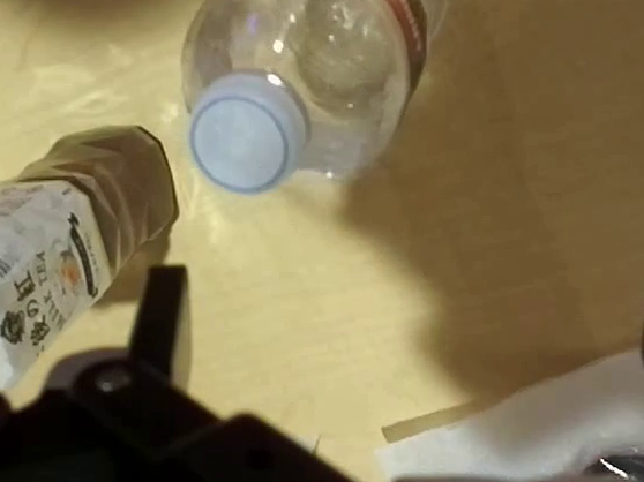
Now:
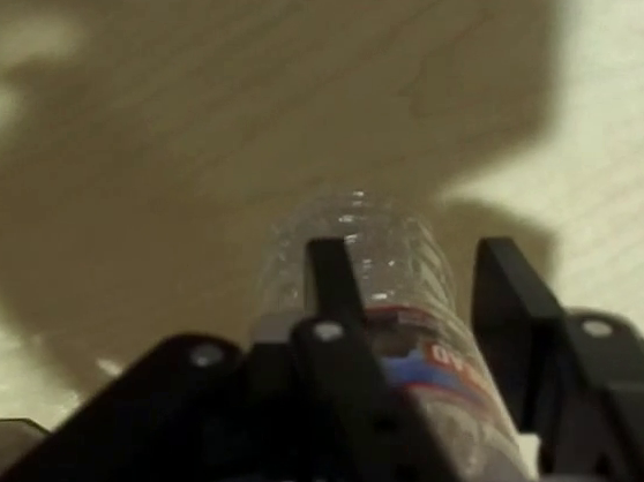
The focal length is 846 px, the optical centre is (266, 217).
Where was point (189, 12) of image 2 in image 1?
out of view
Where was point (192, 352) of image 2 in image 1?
on the gripper
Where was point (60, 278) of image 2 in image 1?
[158, 3]
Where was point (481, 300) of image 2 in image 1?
on the gripper
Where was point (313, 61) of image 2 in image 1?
out of view
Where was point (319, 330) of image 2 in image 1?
on the gripper
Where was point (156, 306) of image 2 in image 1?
hidden
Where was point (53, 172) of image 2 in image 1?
out of view
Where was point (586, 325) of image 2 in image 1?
on the gripper
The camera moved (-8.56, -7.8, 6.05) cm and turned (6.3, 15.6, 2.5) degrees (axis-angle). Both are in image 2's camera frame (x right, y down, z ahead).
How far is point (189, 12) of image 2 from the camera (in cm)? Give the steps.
In image 1: out of view, so can't triangulate
Estimated depth ≈ 29.2 cm
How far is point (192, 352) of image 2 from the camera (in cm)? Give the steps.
In image 1: it moves with the camera, so can't triangulate
Estimated depth ≈ 11.8 cm
